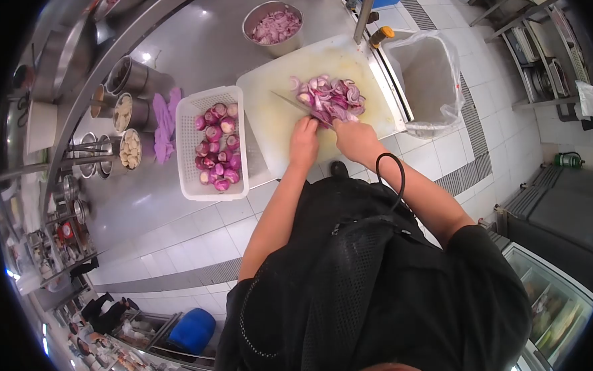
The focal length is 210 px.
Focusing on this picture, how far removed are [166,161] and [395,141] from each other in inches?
53.45

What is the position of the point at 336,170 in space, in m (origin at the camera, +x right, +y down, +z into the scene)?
(0.264, -0.098, 1.323)

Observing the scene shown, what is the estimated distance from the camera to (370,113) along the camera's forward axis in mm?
518

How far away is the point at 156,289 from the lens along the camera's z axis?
71.36 inches

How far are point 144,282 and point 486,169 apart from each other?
3857mm

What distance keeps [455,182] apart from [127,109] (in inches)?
80.68

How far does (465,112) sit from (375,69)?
4.344 feet

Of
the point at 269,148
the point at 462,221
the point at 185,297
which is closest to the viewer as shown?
the point at 462,221

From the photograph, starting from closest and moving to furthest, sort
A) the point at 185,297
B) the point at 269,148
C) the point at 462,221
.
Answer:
the point at 462,221
the point at 269,148
the point at 185,297

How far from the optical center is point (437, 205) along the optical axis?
1.040 ft

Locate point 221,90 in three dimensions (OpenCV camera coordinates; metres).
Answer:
(-0.210, -0.258, 0.493)

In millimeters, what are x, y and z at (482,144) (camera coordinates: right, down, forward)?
(1567, -327, 1165)

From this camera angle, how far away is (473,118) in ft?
3.771

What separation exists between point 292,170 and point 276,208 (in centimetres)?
11.0

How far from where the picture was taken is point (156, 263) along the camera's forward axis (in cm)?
175.6

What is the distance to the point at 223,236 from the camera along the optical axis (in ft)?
5.206

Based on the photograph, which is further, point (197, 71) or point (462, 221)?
point (197, 71)

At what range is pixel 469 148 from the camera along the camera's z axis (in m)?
1.209

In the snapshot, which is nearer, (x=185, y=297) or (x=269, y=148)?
(x=269, y=148)

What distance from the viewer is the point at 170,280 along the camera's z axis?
174.2 centimetres

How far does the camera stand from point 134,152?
0.552 m

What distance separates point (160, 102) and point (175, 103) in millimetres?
81
